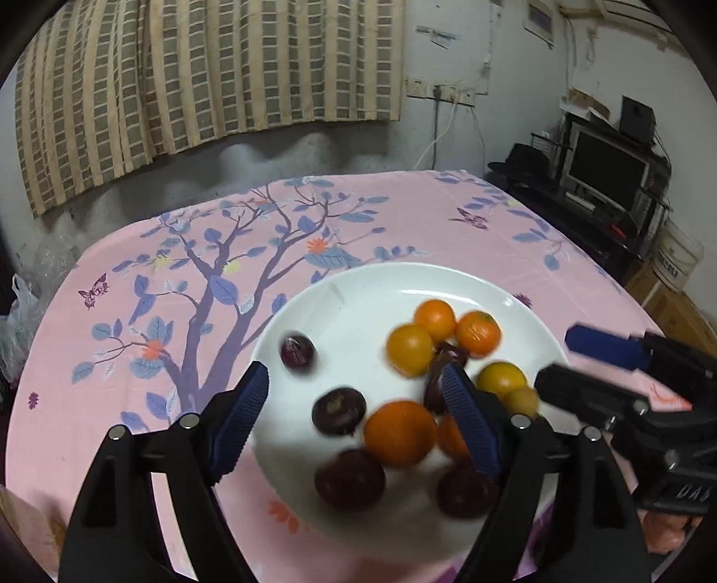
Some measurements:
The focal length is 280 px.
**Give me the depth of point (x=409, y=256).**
0.335m

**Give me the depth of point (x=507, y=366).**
0.172m

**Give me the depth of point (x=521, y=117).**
0.944m

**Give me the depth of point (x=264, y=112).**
0.646m

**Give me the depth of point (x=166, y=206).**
0.768m

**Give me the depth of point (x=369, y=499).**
0.119m

